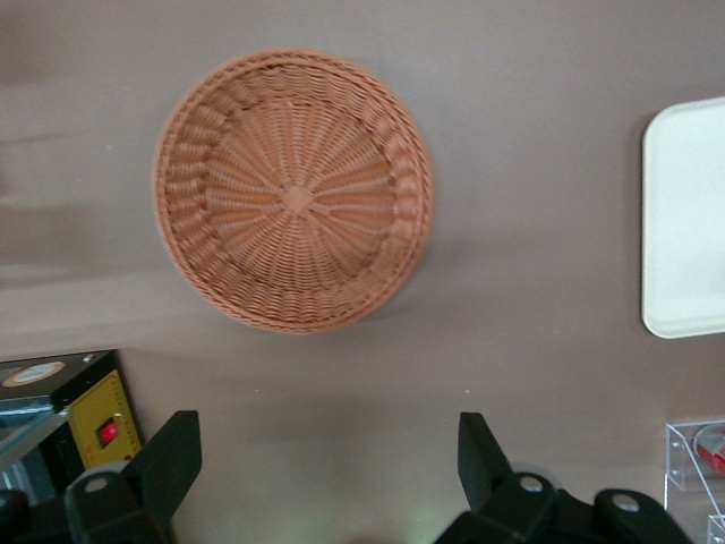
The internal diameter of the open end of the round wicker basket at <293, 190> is 275 mm.
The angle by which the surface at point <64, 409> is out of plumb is 0 deg.
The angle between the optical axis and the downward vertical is 15 deg.
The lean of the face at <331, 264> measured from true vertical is 82 deg.
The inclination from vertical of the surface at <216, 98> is 33 deg.
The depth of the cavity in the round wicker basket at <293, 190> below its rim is 48 mm.
